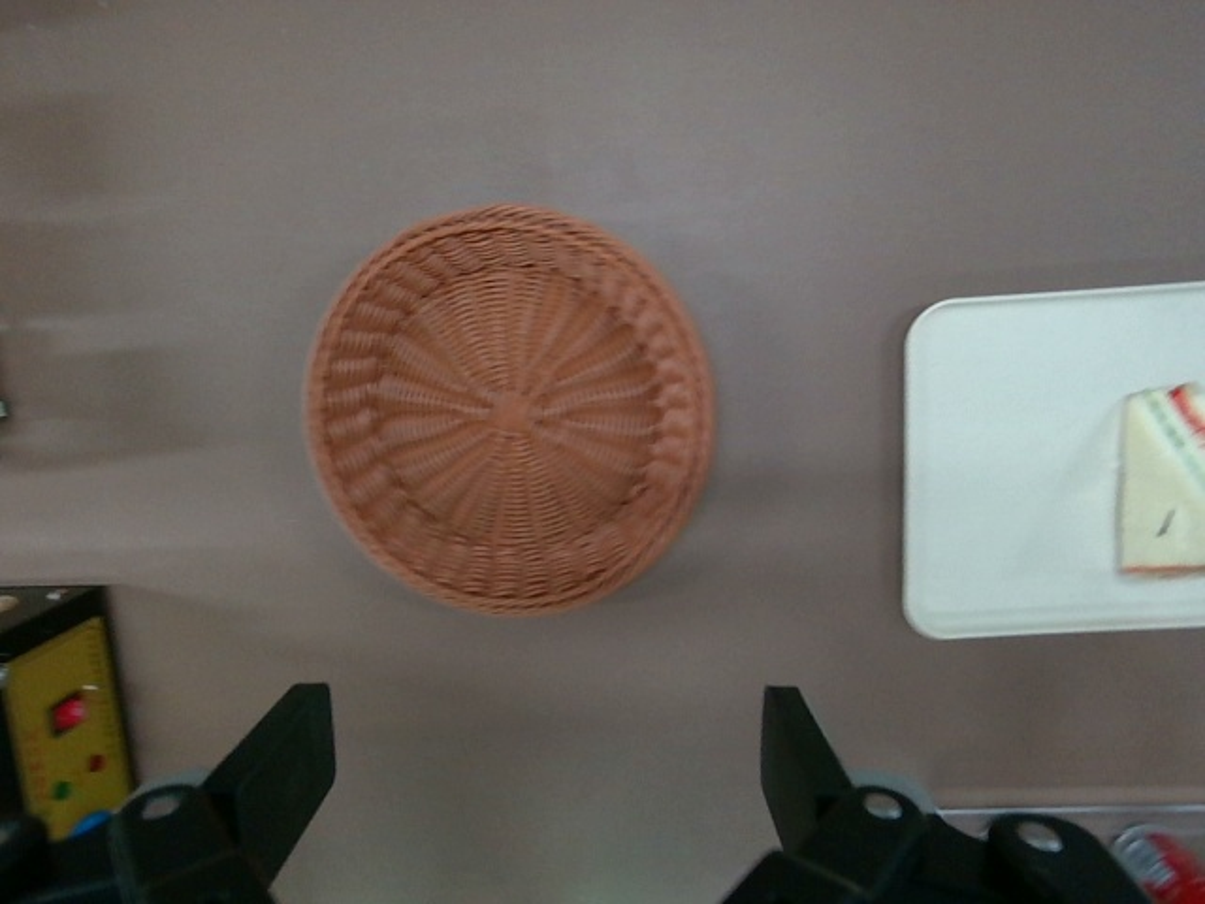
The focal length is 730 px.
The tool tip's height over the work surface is 415 millimetres.
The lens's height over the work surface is 566 millimetres.
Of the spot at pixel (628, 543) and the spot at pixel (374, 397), the spot at pixel (374, 397) is lower.
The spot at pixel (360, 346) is 35 millimetres above the work surface.
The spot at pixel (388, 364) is 16 millimetres above the work surface.
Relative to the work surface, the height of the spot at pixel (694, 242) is 0 millimetres.
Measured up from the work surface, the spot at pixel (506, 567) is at 28 millimetres.
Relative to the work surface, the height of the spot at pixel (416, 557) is 41 millimetres.
